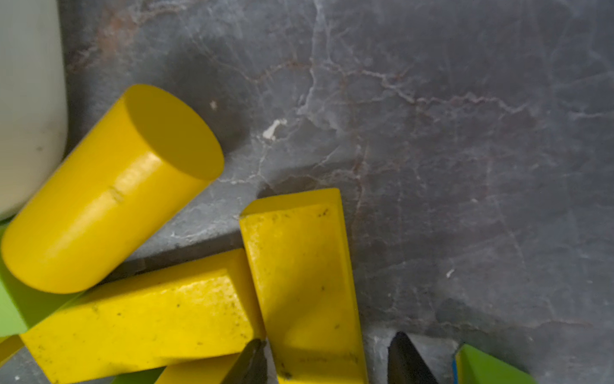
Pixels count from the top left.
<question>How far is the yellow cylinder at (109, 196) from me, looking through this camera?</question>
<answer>3.0 inches</answer>
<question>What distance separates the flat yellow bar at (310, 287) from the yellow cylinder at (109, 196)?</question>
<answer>2.3 inches</answer>
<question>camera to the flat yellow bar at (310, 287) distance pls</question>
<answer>3.4 inches</answer>
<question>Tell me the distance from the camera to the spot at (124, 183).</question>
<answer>2.9 inches</answer>
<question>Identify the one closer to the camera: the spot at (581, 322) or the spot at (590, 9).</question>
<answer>the spot at (590, 9)</answer>
